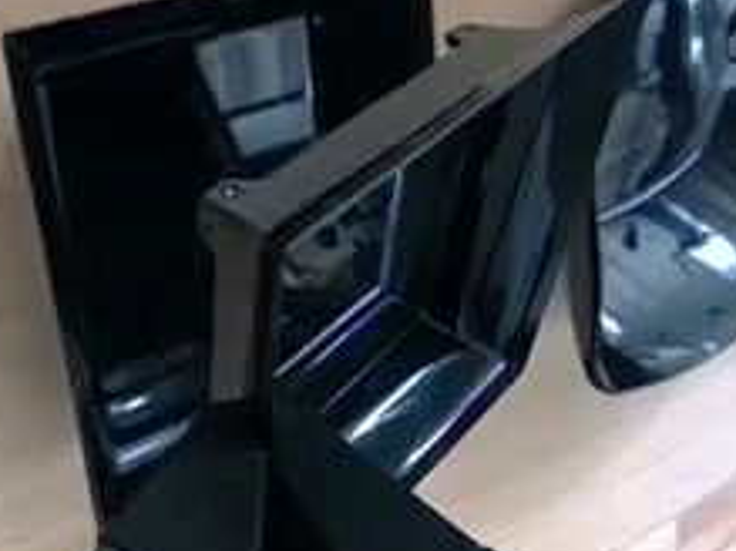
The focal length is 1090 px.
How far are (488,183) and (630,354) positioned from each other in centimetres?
7.2

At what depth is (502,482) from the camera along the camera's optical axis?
0.214 metres

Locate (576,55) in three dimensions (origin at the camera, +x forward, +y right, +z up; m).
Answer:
(0.130, 0.023, 0.025)

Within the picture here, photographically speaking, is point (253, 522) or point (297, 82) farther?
point (297, 82)

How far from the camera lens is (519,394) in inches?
8.28

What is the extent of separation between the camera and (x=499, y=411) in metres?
0.207

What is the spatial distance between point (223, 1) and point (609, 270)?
85 mm

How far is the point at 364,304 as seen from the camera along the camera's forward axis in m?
0.124

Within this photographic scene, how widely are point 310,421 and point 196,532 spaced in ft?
0.093

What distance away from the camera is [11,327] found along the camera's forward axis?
0.130 metres

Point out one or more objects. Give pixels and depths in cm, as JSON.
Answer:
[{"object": "square plate", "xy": [455, 250], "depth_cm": 12.9}]

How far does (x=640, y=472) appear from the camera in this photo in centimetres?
24.8

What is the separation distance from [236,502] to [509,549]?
0.150 m

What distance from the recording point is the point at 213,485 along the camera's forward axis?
8.4 cm

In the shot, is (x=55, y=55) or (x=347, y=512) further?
(x=55, y=55)

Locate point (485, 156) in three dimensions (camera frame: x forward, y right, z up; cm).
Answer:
(12.6, 1.2, 1.3)

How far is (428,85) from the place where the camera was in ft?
0.407
